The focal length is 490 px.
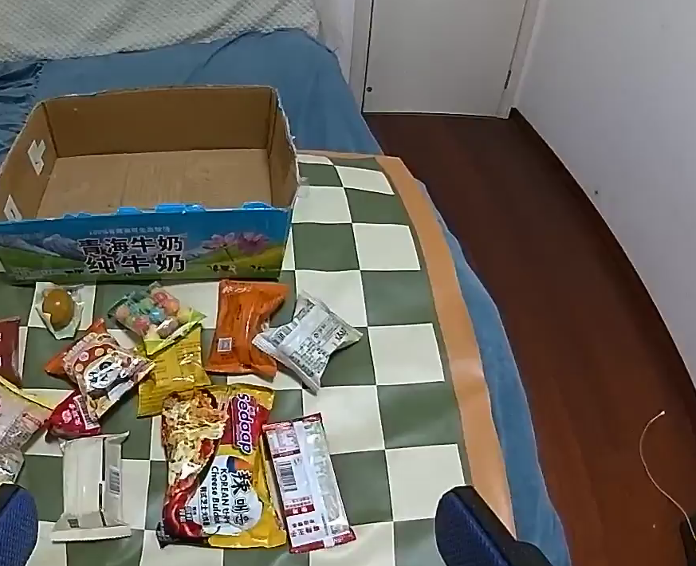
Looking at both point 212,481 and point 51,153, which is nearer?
point 212,481

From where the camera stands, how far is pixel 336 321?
34.4 cm

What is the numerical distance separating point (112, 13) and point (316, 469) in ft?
5.884

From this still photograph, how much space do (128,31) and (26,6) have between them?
0.406 m

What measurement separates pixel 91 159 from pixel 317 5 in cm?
158.7

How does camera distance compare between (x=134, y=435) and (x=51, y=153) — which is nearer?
(x=134, y=435)

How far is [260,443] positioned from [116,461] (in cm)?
9.2

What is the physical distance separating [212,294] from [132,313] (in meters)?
0.061

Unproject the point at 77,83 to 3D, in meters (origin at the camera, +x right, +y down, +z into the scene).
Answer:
(-0.843, -0.700, 1.368)

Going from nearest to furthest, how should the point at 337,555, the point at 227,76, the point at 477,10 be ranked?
the point at 337,555 → the point at 227,76 → the point at 477,10

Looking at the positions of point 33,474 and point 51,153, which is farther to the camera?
point 51,153

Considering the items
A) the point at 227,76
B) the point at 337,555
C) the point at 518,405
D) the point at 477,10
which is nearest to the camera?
the point at 337,555

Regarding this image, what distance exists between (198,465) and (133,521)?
0.180 ft

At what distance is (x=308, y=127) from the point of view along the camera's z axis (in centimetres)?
128.7

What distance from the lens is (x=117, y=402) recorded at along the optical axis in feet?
0.964

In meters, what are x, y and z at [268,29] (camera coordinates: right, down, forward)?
(-0.250, -0.972, 1.696)

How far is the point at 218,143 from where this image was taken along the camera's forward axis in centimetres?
46.1

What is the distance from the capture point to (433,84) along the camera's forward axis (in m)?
2.157

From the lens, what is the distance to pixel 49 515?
23.6 centimetres

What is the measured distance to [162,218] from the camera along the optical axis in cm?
30.0

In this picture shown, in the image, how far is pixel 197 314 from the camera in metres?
0.329

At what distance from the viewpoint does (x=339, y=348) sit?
1.126ft

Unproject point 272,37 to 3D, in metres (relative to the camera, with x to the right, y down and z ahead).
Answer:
(-0.233, -0.926, 1.675)
